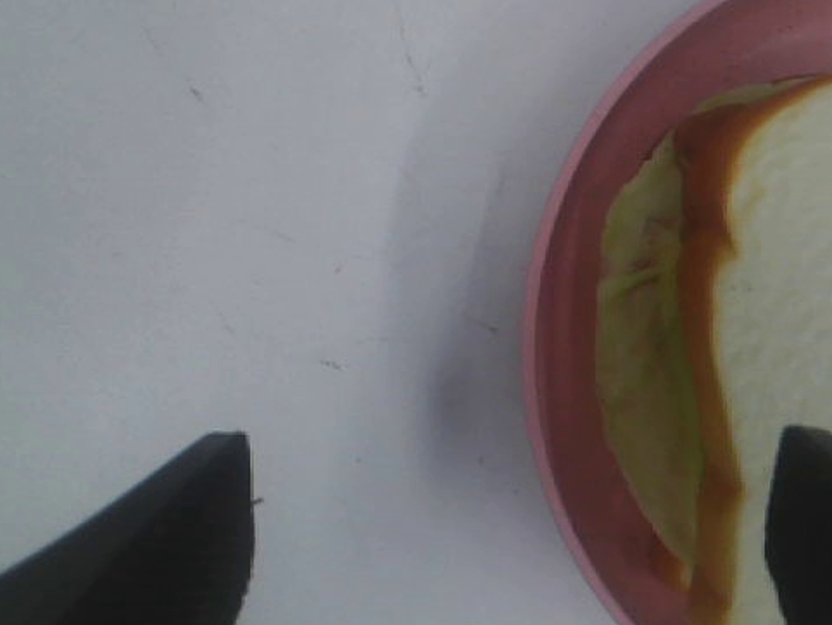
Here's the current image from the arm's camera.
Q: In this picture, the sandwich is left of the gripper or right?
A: Right
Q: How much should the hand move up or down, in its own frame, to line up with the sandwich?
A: 0.4 cm up
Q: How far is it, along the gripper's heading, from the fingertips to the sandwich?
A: ~8.4 cm
